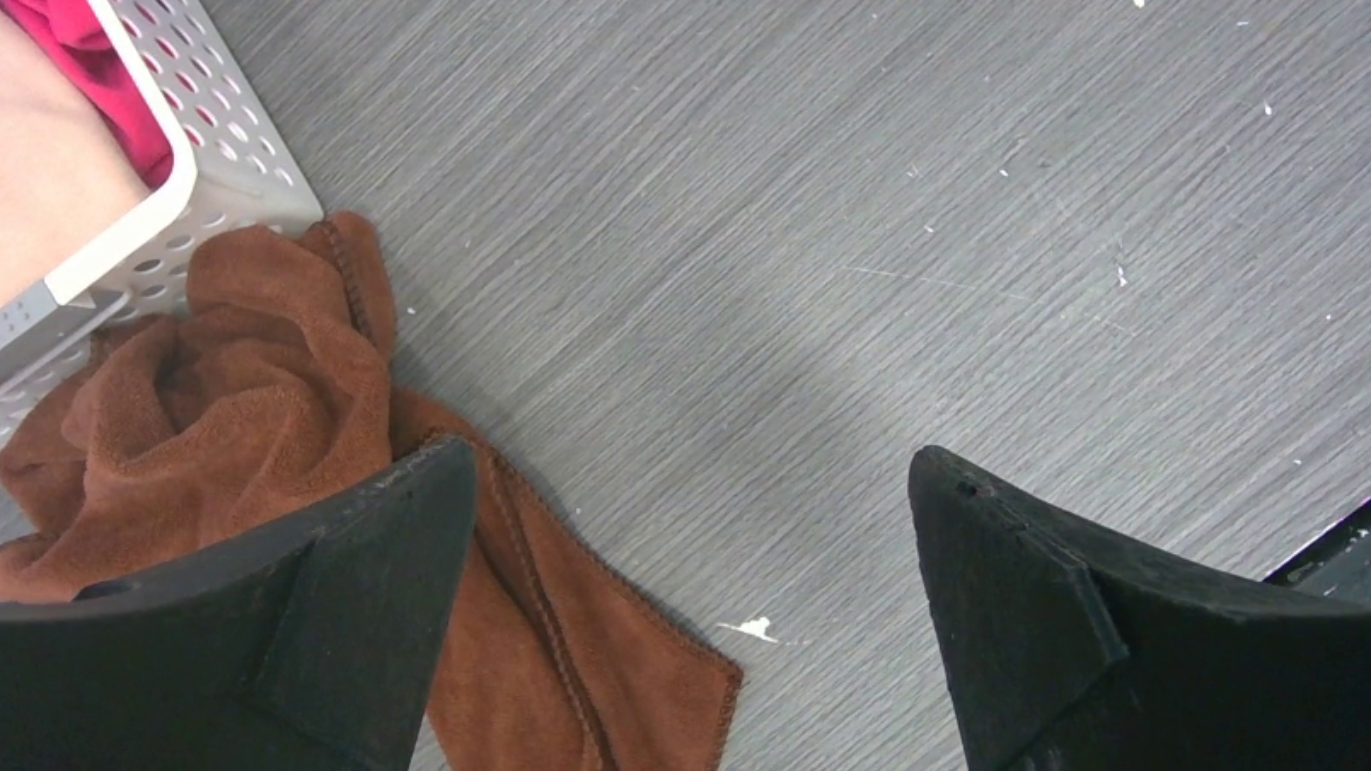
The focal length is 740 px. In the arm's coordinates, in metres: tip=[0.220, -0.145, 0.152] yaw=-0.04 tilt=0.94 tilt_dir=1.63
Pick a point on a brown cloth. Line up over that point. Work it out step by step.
Brown cloth: at (268, 396)
Spot straight below the gripper: (741, 435)
Error right in the picture ≈ -0.149 m
Error up in the picture ≈ 0.013 m
Picture right, in the arm's axes = (cos(yaw), sin(yaw)) = (cos(-0.04), sin(-0.04)) = (0.999, -0.040)
Picture up, in the arm's axes = (-sin(yaw), cos(yaw)) = (0.040, 0.999)
Move = error right × picture right + error up × picture up = -0.149 × (0.999, -0.040) + 0.013 × (0.040, 0.999) = (-0.148, 0.019) m
New position = tip + move = (0.220, -0.145) + (-0.148, 0.019) = (0.072, -0.126) m
Distance to move = √((-0.148)² + 0.019²) = 0.149 m
Lined up before the move (within 0.02 m)? 0.149 ≥ 0.02, so no
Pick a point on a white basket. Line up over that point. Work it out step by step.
White basket: at (202, 140)
Spot straight below the gripper: (741, 435)
Error right in the picture ≈ -0.174 m
Error up in the picture ≈ 0.097 m
Picture right, in the arm's axes = (cos(yaw), sin(yaw)) = (cos(-0.04), sin(-0.04)) = (0.999, -0.040)
Picture up, in the arm's axes = (-sin(yaw), cos(yaw)) = (0.040, 0.999)
Move = error right × picture right + error up × picture up = -0.174 × (0.999, -0.040) + 0.097 × (0.040, 0.999) = (-0.170, 0.104) m
New position = tip + move = (0.220, -0.145) + (-0.170, 0.104) = (0.050, -0.041) m
Distance to move = √((-0.170)² + 0.104²) = 0.199 m
Lined up before the move (within 0.02 m)? 0.199 ≥ 0.02, so no
